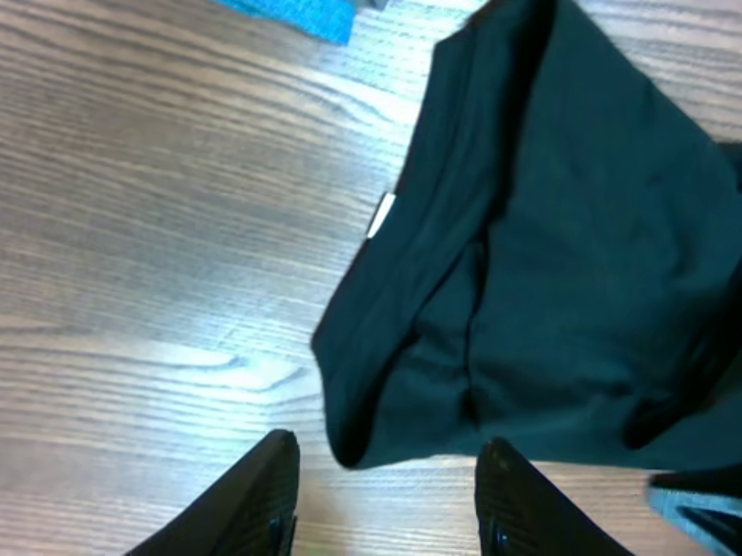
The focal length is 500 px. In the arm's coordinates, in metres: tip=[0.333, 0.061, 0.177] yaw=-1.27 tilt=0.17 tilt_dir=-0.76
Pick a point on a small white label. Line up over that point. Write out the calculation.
Small white label: pixel (387, 200)
Spot straight below the gripper: (338, 215)
Gap right in the picture ≈ 0.025 m
Gap up in the picture ≈ 0.008 m
Picture right, in the arm's axes = (cos(yaw), sin(yaw)) = (cos(-1.27), sin(-1.27)) = (0.296, -0.955)
Picture up, in the arm's axes = (-sin(yaw), cos(yaw)) = (0.955, 0.296)
Move = gap right × picture right + gap up × picture up = 0.025 × (0.296, -0.955) + 0.008 × (0.955, 0.296) = (0.015, -0.022) m
New position = tip + move = (0.333, 0.061) + (0.015, -0.022) = (0.348, 0.039) m
Distance to move = √(0.015² + (-0.022)²) = 0.027 m
Lined up to begin with (within 0.02 m)? 0.027 ≥ 0.02, so no
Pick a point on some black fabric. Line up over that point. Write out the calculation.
Black fabric: pixel (600, 278)
Spot straight below the gripper: (338, 215)
Gap right in the picture ≈ 0.157 m
Gap up in the picture ≈ -0.044 m
Picture right, in the arm's axes = (cos(yaw), sin(yaw)) = (cos(-1.27), sin(-1.27)) = (0.296, -0.955)
Picture up, in the arm's axes = (-sin(yaw), cos(yaw)) = (0.955, 0.296)
Move = gap right × picture right + gap up × picture up = 0.157 × (0.296, -0.955) + (-0.044) × (0.955, 0.296) = (0.004, -0.163) m
New position = tip + move = (0.333, 0.061) + (0.004, -0.163) = (0.337, -0.102) m
Distance to move = √(0.004² + (-0.163)²) = 0.163 m
Lined up to begin with (within 0.02 m)? 0.163 ≥ 0.02, so no
